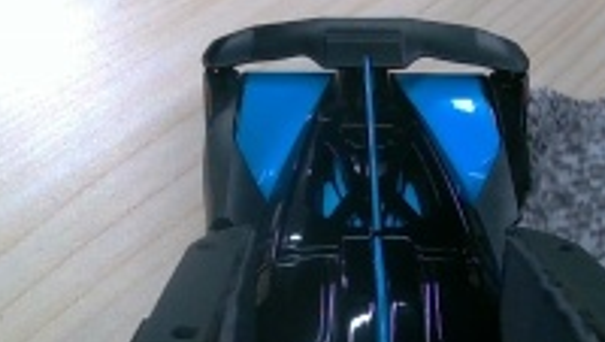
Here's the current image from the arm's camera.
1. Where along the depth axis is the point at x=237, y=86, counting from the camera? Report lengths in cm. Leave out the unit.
12.8
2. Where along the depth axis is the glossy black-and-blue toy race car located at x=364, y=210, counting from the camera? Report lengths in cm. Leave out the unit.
9.9
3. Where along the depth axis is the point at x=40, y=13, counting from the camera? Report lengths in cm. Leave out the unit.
20.0
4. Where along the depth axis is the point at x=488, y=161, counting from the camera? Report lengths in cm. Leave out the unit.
11.3
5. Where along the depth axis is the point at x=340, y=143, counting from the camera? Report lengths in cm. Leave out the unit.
11.2
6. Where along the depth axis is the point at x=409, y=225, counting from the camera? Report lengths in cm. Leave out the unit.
9.8
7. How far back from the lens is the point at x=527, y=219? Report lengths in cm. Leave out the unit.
10.7
